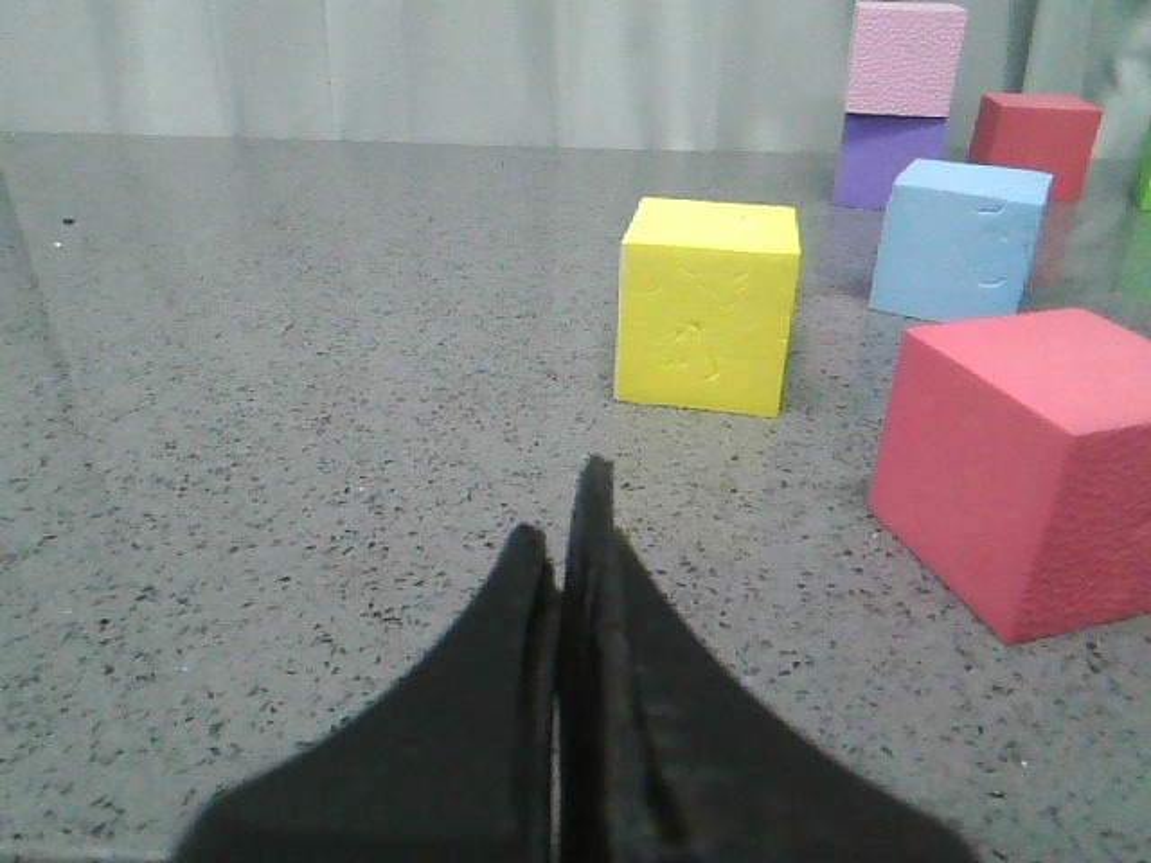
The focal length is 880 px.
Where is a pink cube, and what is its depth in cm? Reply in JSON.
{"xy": [1035, 468], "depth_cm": 20.2}
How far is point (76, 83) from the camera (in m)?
0.725
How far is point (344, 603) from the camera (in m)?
0.225
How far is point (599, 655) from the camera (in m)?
0.088
